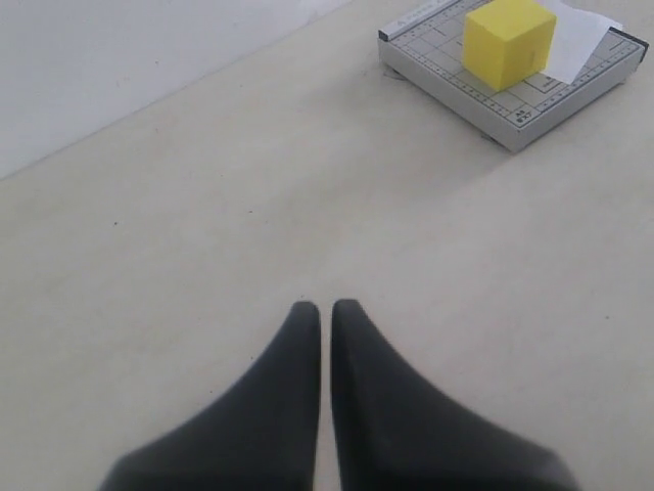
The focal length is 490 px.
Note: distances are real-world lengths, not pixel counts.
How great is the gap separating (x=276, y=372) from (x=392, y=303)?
0.36 metres

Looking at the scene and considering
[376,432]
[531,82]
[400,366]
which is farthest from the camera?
[531,82]

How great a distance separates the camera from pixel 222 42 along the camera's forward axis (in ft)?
2.15

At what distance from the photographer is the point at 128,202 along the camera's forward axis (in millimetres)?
556

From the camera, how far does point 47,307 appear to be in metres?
0.49

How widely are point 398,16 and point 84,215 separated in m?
0.48

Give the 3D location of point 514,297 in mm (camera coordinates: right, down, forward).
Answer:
(163, 62, 417)

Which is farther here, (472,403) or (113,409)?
(113,409)

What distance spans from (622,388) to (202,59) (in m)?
0.58

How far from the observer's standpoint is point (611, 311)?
39.7 centimetres

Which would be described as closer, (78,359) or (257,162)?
(78,359)

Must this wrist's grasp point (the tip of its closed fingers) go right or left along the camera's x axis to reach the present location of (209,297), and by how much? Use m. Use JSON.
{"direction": "left", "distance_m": 0.104}

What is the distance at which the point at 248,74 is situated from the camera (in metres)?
0.66

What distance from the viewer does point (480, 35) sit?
1.605ft

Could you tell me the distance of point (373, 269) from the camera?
454mm

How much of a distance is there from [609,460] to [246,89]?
53.8 cm

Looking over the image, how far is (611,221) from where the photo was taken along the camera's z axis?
0.44 metres

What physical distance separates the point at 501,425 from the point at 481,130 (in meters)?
0.29

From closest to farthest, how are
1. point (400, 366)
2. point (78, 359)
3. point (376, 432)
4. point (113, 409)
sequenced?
point (376, 432), point (400, 366), point (113, 409), point (78, 359)

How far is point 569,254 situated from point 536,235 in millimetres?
31

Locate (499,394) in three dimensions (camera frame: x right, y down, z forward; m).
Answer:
(0.135, 0.129, 0.374)

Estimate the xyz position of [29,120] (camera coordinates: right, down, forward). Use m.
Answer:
(-0.343, -0.121, 0.587)

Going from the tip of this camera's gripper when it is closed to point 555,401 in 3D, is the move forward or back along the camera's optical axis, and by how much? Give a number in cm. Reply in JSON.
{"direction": "forward", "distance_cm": 24.4}

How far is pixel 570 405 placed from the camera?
0.36m

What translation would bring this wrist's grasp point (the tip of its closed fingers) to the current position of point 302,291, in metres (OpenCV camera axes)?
(-0.016, 0.034, 0.332)

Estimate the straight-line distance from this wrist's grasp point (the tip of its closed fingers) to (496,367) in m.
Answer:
0.31

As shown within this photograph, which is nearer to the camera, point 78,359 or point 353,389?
point 353,389
